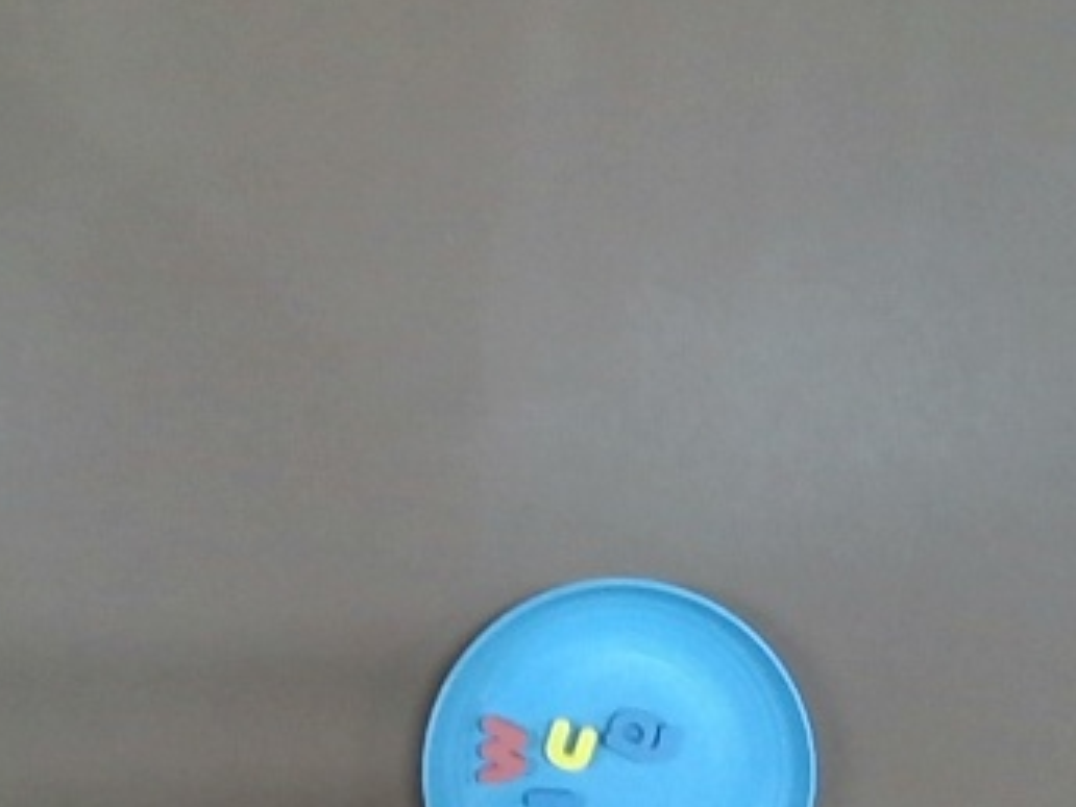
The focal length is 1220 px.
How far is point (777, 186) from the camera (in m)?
0.61
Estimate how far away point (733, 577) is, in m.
0.63
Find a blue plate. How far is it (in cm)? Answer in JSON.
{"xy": [617, 736], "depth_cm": 62.5}
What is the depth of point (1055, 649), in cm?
62.5
